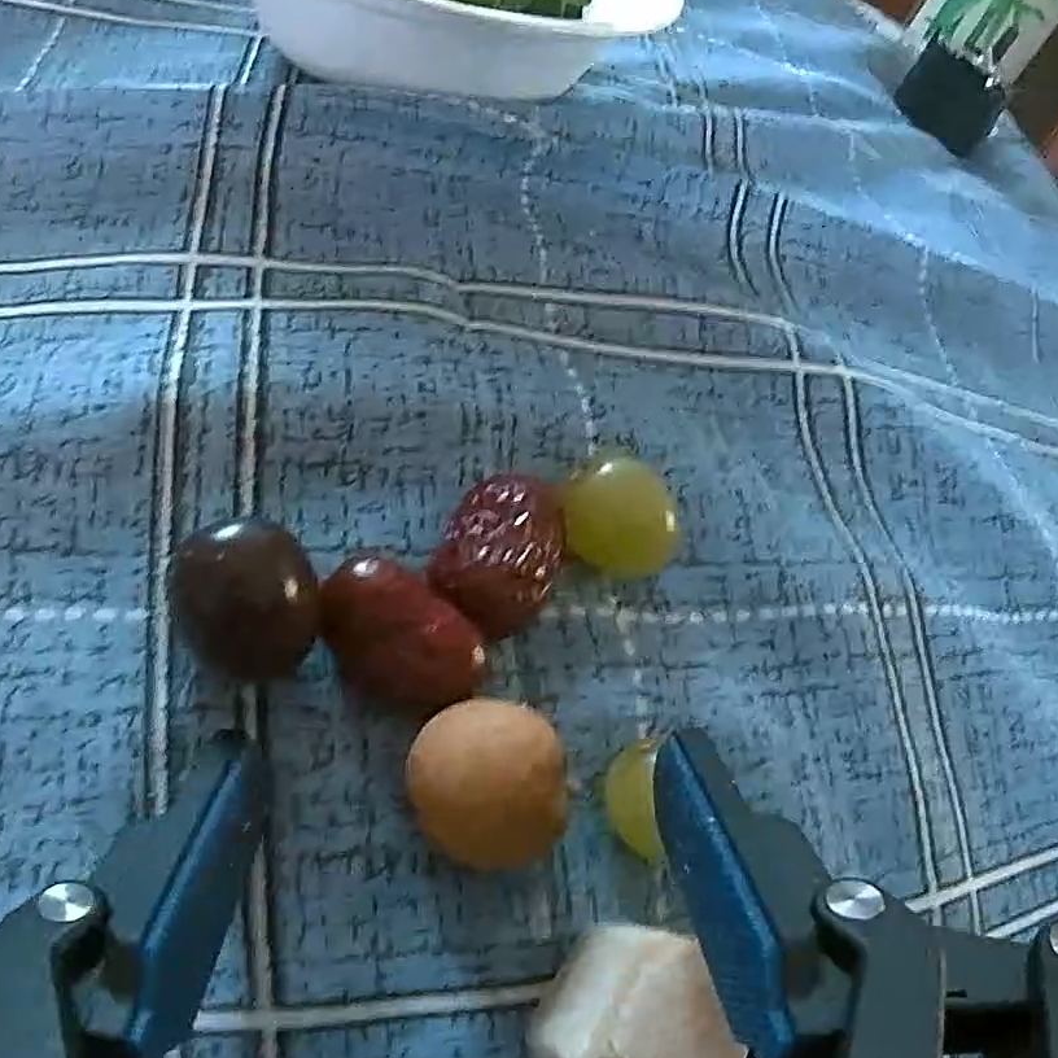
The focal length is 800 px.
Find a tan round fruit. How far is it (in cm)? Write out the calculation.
Location: (486, 783)
Edges: (405, 785), (568, 785)
Apparent size = 568 − 405 = 163 px
Actual size ≈ 2.5 cm
Distance from the camera = focal length × actual size / apparent size = 800 × 2.5 / 163 = 12.3 cm
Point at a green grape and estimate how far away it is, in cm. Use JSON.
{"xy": [633, 799], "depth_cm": 12.8}
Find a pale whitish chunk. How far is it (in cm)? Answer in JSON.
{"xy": [633, 1030], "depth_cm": 9.7}
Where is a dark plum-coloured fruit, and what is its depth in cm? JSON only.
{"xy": [246, 598], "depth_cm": 11.7}
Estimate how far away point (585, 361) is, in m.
0.184
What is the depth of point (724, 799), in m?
0.097
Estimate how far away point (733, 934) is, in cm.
7.9
